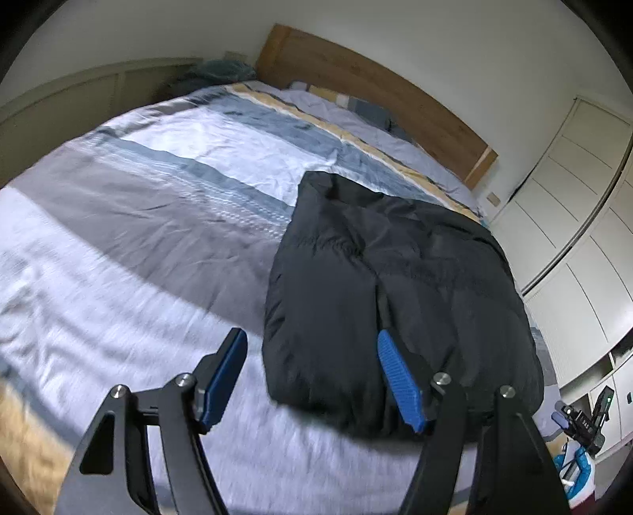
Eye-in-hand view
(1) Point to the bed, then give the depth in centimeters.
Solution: 158,222, 25.3 centimetres
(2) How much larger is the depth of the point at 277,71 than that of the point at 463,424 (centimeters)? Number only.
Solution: 106.6
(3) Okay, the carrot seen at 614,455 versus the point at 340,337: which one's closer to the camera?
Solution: Carrot not visible
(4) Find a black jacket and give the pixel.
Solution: 396,285
